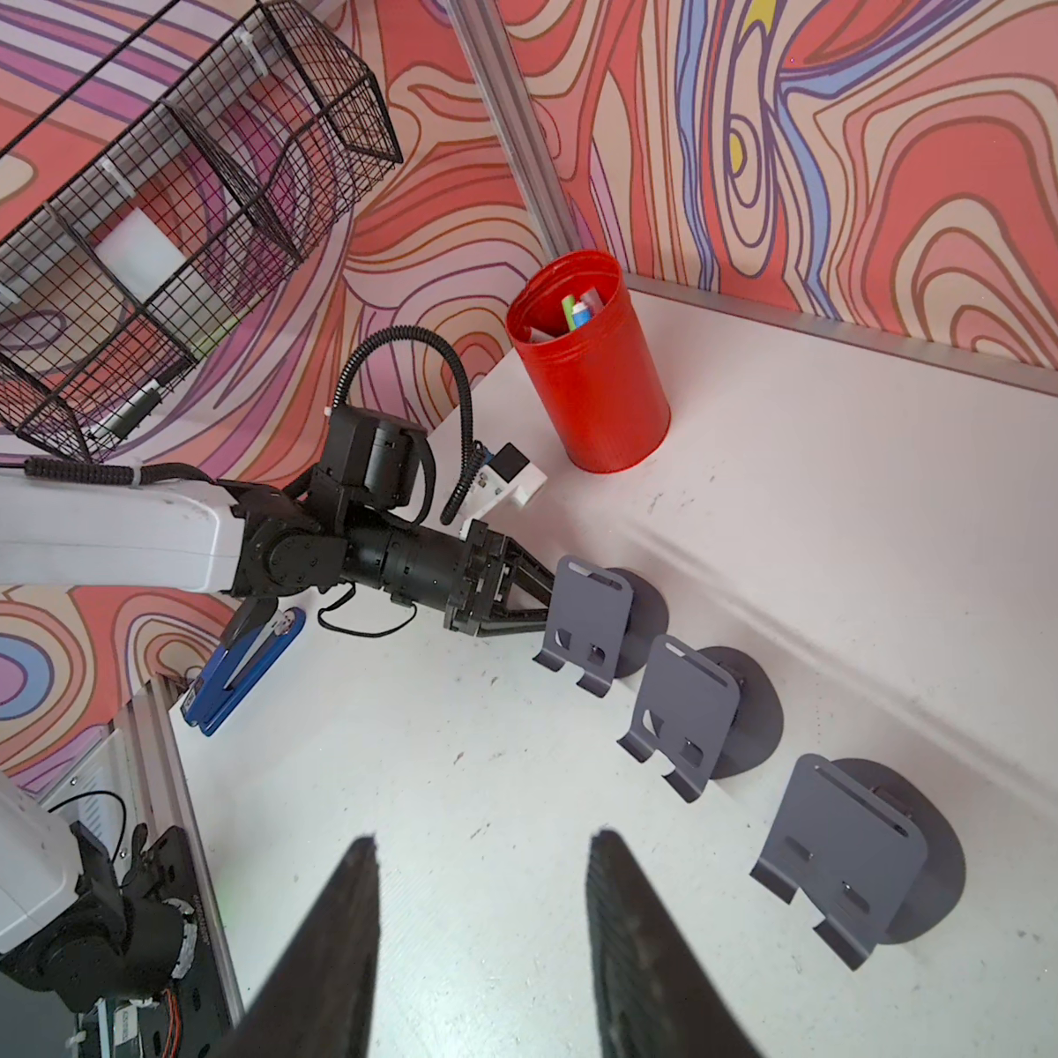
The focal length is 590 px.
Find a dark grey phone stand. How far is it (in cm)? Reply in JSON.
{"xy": [861, 843], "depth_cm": 27.8}
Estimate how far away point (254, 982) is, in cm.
45.7
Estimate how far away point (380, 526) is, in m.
0.462
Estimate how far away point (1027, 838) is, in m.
0.306
